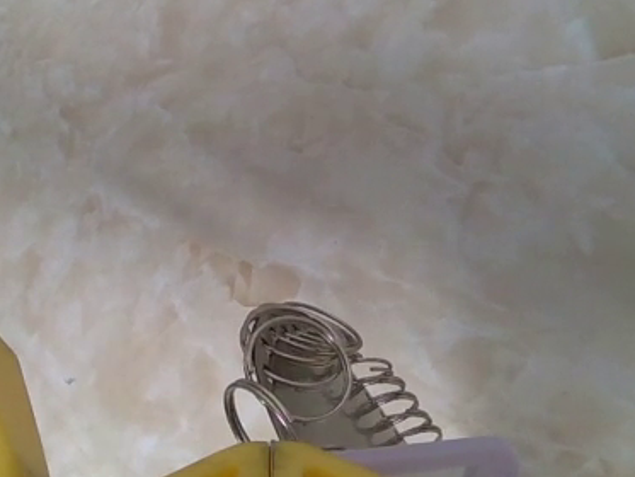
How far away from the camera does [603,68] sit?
0.297 meters

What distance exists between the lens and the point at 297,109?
14.41 inches

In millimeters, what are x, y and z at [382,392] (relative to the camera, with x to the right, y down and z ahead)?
(26, 64, 282)

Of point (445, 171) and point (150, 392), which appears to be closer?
point (445, 171)

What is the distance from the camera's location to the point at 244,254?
343 millimetres

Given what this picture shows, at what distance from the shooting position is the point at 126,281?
14.64 inches

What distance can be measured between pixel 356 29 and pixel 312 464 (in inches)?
12.63

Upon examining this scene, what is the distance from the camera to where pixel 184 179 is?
1.257 ft

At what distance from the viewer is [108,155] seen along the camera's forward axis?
422 millimetres

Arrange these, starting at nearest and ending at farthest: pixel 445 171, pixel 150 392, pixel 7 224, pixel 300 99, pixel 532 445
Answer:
pixel 532 445 → pixel 445 171 → pixel 150 392 → pixel 300 99 → pixel 7 224

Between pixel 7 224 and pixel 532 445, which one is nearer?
pixel 532 445

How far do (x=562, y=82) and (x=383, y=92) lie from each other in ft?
0.281

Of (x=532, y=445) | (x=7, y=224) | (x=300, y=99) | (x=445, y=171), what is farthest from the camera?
(x=7, y=224)

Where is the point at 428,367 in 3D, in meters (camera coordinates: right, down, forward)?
(0.045, 0.052, 0.279)

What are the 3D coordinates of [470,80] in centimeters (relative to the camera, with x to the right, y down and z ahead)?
(7.3, -7.5, 32.5)

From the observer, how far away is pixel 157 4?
46.5 cm

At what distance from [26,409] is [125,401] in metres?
0.253

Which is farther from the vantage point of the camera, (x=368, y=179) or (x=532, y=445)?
(x=368, y=179)

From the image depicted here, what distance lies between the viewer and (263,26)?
406mm

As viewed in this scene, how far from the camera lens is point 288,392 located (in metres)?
0.283

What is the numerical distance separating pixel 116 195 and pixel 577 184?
10.26 inches

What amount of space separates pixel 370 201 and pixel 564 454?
0.449 feet

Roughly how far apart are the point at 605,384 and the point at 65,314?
0.932 feet
